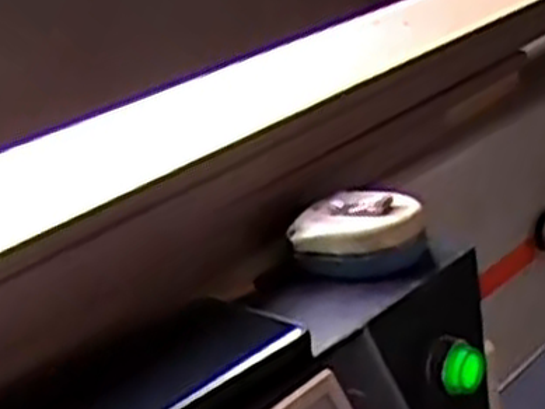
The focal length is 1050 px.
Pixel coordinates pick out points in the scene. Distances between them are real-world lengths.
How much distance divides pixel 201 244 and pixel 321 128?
0.396 feet

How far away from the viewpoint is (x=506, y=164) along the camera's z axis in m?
0.904

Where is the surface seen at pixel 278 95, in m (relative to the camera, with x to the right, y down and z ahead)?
(0.005, -0.096, 0.939)

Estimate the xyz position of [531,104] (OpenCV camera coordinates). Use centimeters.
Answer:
(20.4, -7.9, 82.0)

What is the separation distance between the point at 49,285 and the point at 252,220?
124 mm

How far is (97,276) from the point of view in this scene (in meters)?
0.470

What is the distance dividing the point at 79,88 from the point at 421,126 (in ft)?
3.325

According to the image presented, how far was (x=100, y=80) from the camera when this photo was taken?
1.593 metres

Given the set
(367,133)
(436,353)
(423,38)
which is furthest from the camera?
(423,38)

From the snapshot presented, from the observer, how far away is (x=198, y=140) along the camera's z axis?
3.383 ft

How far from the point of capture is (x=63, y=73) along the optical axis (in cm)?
157.5

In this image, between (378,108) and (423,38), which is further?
(423,38)

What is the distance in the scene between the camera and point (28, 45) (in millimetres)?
1556

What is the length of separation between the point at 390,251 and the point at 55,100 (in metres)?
1.162

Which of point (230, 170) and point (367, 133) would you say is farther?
point (367, 133)

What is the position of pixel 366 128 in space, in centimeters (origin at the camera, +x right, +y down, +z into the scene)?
(5.6, -4.6, 62.9)

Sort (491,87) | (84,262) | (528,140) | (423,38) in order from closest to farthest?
(84,262)
(491,87)
(528,140)
(423,38)

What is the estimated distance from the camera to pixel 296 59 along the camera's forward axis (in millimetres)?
877

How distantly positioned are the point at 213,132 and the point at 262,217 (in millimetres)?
476

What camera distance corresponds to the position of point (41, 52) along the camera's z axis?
5.135ft

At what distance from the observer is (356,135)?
624mm

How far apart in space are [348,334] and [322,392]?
1.47 inches

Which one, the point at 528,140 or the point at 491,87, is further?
the point at 528,140
